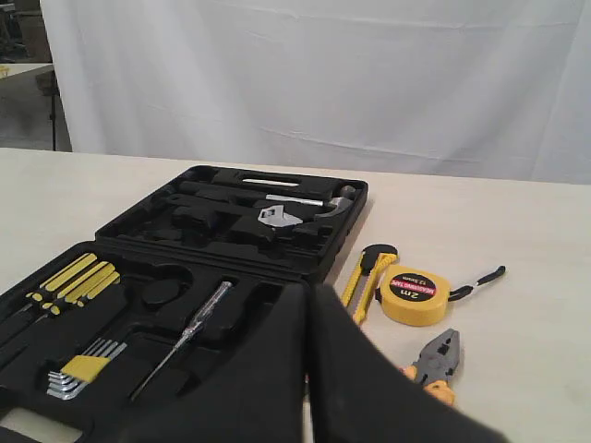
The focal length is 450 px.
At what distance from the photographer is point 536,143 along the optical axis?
97.4 cm

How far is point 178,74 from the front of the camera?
3.595 ft

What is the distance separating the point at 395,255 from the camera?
47.9 cm

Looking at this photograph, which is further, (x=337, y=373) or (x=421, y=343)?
(x=421, y=343)

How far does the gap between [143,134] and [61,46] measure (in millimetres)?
267

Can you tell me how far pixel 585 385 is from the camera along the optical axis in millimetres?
333

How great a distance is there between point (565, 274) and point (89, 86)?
1102mm

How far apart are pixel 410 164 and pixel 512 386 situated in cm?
80.8

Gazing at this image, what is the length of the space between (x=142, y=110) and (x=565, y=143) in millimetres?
971

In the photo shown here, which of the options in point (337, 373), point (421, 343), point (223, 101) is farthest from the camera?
point (223, 101)

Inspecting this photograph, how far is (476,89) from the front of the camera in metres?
0.970

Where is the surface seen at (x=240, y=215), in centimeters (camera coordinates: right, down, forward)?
(-6.6, 1.5, 54.8)

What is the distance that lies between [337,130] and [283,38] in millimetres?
246

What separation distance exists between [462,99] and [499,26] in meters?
0.157

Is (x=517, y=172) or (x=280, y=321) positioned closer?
(x=280, y=321)

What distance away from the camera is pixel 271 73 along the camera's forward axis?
1076 mm

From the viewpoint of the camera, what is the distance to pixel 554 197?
587mm

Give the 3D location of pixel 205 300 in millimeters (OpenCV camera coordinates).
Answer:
(-80, 87, 408)

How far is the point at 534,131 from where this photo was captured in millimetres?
964

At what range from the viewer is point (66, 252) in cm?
48.9

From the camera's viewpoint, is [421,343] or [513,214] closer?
[421,343]

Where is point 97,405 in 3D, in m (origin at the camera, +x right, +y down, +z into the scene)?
(-0.135, 0.138, 0.314)

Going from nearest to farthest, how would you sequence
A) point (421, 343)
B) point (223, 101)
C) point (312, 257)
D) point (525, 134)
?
point (421, 343) < point (312, 257) < point (525, 134) < point (223, 101)
